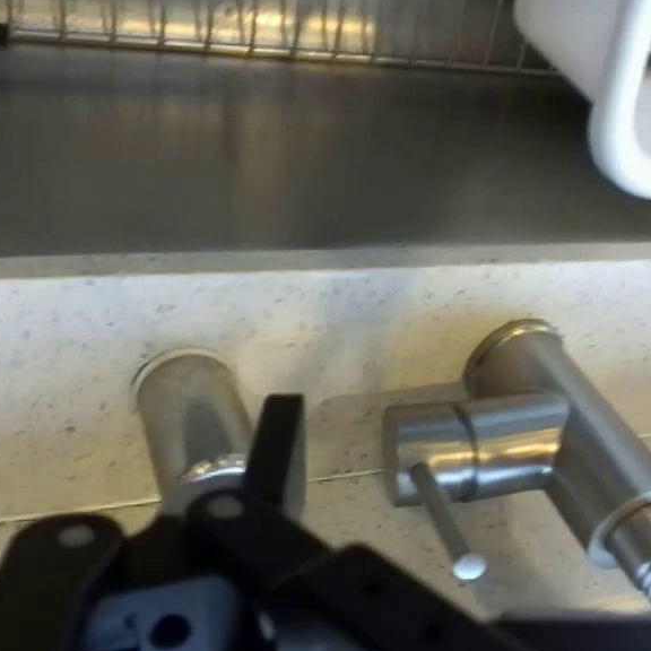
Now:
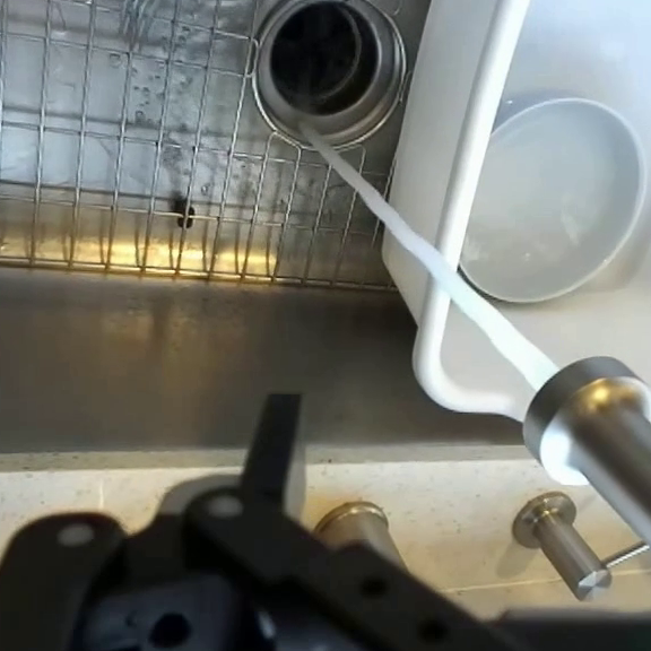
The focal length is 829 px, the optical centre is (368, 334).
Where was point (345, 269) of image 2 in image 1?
[465, 39]
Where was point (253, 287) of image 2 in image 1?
[351, 66]
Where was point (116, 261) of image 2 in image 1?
[172, 33]
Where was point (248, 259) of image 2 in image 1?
[341, 26]
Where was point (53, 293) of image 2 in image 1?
[95, 71]
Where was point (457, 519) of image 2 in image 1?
[647, 344]
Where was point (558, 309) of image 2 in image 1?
out of view
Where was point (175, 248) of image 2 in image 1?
[246, 15]
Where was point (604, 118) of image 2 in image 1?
out of view
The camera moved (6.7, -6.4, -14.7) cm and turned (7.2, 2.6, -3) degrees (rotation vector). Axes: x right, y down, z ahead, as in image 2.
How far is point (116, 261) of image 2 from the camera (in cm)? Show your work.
In image 1: (172, 33)
Lens distortion: small
Without the rotation = (172, 33) rotated by (-7.2, -2.6, 3) degrees = (153, 133)
Parallax in y = 133 - 261 = -128 px
Pixels from centre = 133 - 334 = -201 px
Depth = (focal length · move down - pixels from centre · move ahead) / parallax = (829 · (-6.4) - (-201) · (-14.7)) / (-128) = (-5305.6 - 2954.7) / (-128) = -8260.3 / (-128) = 64.5 cm
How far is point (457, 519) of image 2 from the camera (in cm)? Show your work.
In image 1: (647, 344)
Lens distortion: small
Without the rotation = (647, 344) rotated by (-7.2, -2.6, 3) degrees = (605, 462)
Parallax in x = 605 - 457 = 148 px
Pixels from centre = 605 - 368 = 237 px
Depth = (focal length · move right - pixels from centre · move ahead) / parallax = (829 · 6.7 - 237 · (-14.7)) / 148 = (5554.3 - (-3483.9)) / 148 = 9038.2 / 148 = 61.1 cm
